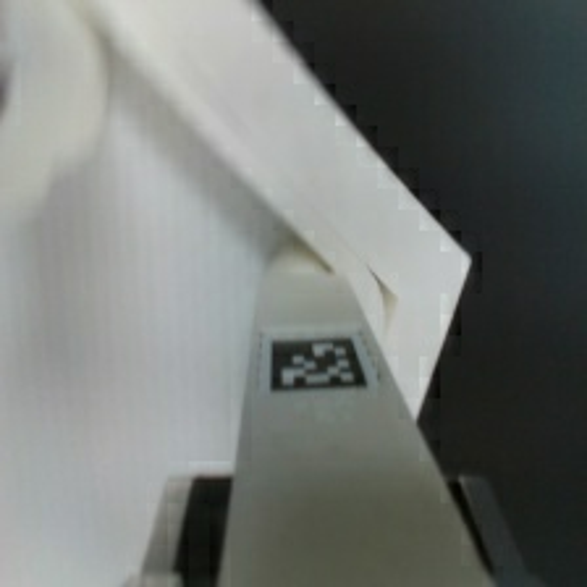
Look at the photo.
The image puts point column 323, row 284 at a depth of 14.6 cm.
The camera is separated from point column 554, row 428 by 19.2 cm.
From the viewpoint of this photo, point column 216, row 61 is 13.6 cm away.
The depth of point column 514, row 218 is 17.9 cm.
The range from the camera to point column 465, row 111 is 17.2 cm.
